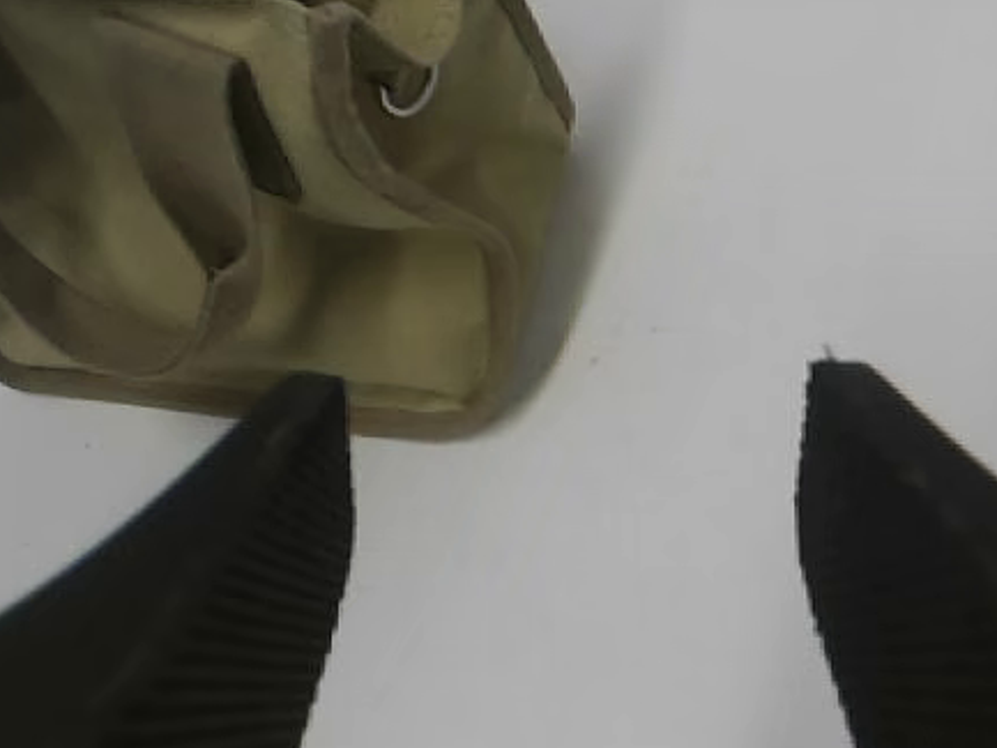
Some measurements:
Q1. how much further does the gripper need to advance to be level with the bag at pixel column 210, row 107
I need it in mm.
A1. 185 mm.

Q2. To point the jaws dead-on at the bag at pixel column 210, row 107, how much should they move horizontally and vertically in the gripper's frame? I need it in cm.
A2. 9.2 cm left, 2.1 cm down.

